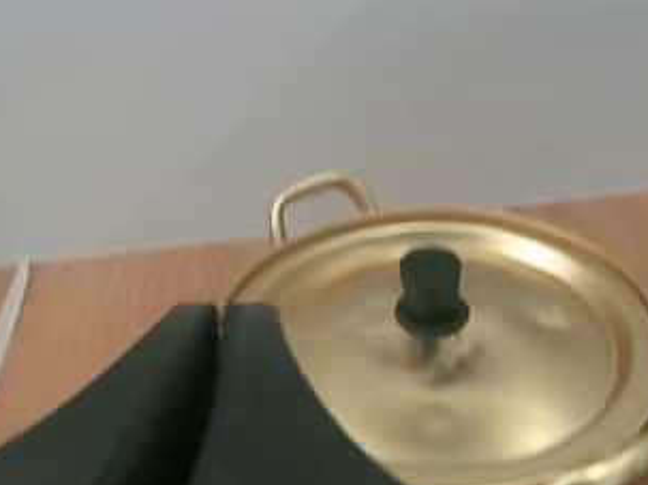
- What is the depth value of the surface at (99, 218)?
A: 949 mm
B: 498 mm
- B
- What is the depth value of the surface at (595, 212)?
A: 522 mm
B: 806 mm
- A
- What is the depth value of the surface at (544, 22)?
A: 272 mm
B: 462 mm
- B
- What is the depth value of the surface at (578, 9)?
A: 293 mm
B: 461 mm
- B
